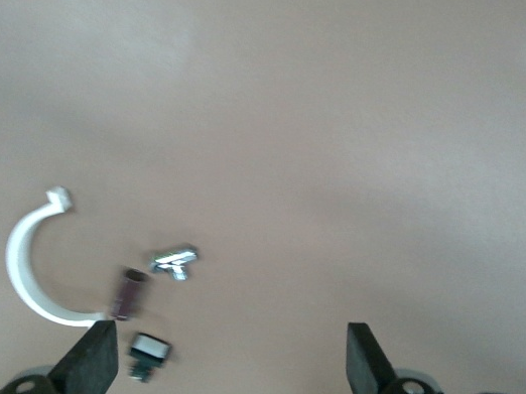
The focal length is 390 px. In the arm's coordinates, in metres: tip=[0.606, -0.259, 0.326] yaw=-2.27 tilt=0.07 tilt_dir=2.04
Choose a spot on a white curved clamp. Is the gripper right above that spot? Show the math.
White curved clamp: at (18, 245)
Spot straight below the gripper: (255, 205)
Gap right in the picture ≈ -0.300 m
Gap up in the picture ≈ -0.044 m
Picture right, in the arm's axes = (cos(yaw), sin(yaw)) = (cos(-2.27), sin(-2.27)) = (-0.644, -0.765)
Picture up, in the arm's axes = (-sin(yaw), cos(yaw)) = (0.765, -0.644)
Move = gap right × picture right + gap up × picture up = -0.300 × (-0.644, -0.765) + (-0.044) × (0.765, -0.644) = (0.160, 0.258) m
Target = tip + move = (0.606, -0.259) + (0.160, 0.258) = (0.766, -0.001) m
Distance to move = √(0.160² + 0.258²) = 0.304 m
Lined up (within 0.02 m)? 0.304 ≥ 0.02, so no
